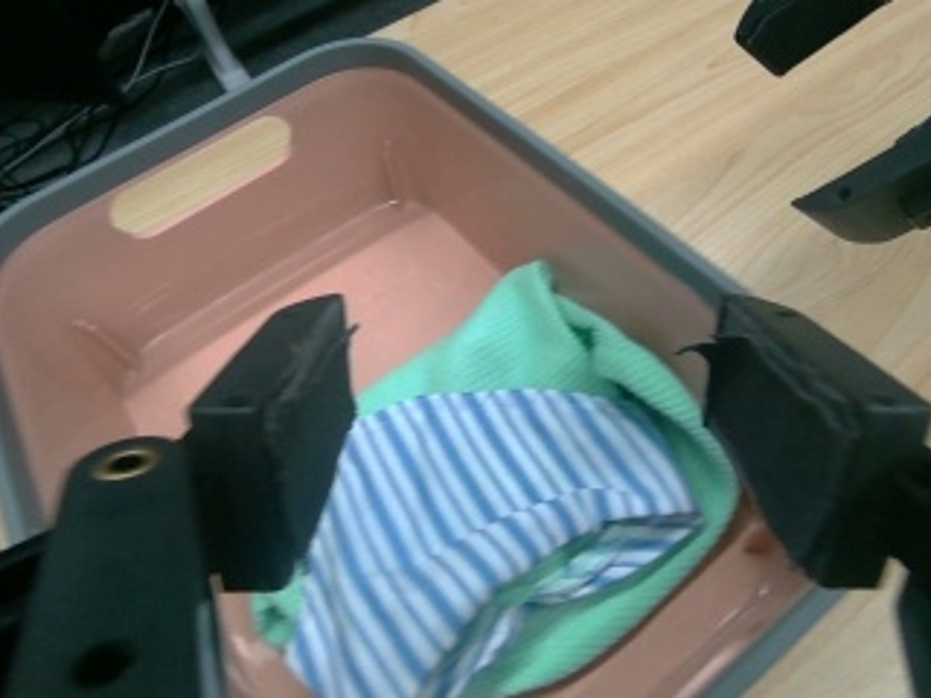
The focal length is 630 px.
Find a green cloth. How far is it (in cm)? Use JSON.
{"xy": [530, 341], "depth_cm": 24.4}
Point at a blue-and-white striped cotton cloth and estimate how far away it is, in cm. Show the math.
Position in the image: (484, 475)
Edges: (297, 626), (632, 406)
Apparent size = sqrt((632 - 297)^2 + (626 - 406)^2) = 401 px
True size: about 13.4 cm
Distance = focal length * true size / apparent size = 630 * 13.4 / 401 = 21.1 cm
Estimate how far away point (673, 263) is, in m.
0.19
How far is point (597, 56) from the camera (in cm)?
38.9
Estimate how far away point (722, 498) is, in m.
0.21
